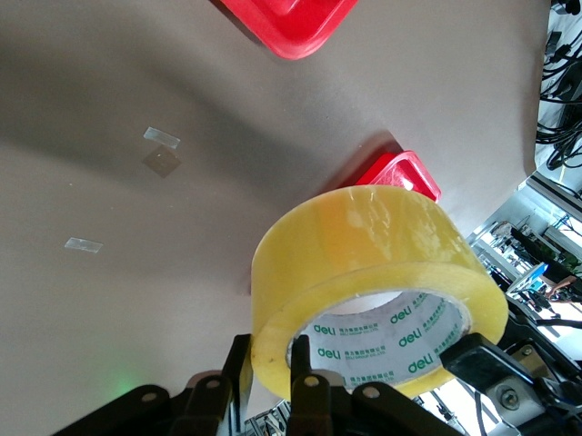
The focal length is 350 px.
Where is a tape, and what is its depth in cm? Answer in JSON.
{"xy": [366, 270], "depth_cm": 12.3}
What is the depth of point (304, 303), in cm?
13.0
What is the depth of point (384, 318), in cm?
20.7
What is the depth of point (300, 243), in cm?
14.0
